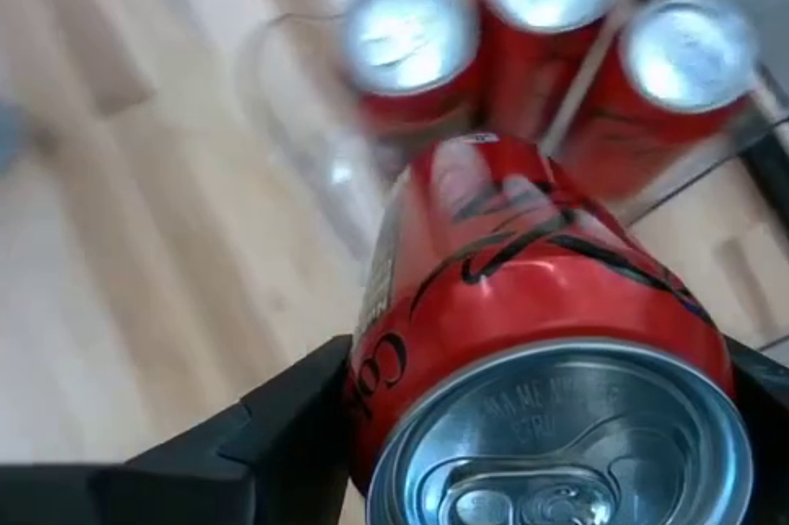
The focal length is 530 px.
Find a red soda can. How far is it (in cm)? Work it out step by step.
Location: (411, 22)
Opposite edges: (354, 85), (476, 48)
Size in pixels = √((476 - 354)² + (85 - 48)²) = 127 px
Actual size ≈ 5.2 cm
Distance = focal length · actual size / size in pixels = 530 · 5.2 / 127 = 21.7 cm
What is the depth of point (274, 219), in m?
0.332
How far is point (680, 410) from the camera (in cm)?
6.8
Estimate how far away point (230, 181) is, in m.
0.334
